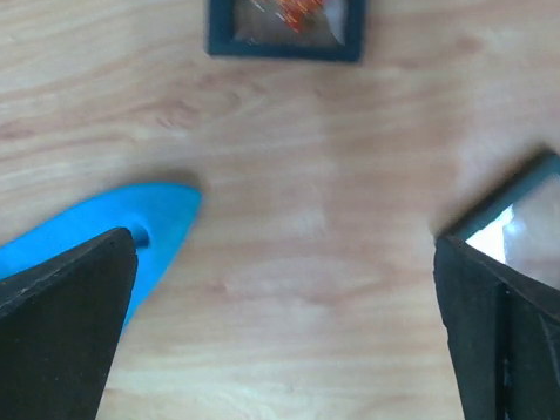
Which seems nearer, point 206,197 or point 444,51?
point 444,51

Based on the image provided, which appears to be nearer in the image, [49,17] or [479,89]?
[479,89]

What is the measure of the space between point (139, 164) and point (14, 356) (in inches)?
7.75

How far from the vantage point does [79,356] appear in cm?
11.6

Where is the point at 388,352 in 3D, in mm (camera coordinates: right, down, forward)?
(59, 77, 274)

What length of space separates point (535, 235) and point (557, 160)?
4.5 centimetres

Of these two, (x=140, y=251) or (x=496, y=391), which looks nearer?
(x=496, y=391)

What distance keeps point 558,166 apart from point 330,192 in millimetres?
106

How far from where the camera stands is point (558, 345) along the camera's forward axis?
0.074 metres

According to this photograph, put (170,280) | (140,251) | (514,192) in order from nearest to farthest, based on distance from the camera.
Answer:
(514,192)
(140,251)
(170,280)

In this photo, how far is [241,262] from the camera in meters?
0.280

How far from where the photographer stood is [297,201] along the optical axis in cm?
26.3

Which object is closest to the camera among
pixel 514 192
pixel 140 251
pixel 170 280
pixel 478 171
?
pixel 514 192

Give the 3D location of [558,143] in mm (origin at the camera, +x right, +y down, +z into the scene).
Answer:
(129, -31, 225)

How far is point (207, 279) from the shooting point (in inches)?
11.35

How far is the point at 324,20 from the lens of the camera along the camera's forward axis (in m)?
0.226

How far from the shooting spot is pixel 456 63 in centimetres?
22.6

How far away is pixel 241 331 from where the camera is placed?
29.2cm

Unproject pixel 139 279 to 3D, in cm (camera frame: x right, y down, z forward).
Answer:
(-7.3, 3.6, 26.7)

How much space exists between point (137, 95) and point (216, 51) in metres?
0.056

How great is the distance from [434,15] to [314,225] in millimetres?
118

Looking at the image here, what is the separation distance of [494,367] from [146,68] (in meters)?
0.224

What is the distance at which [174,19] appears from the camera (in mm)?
252
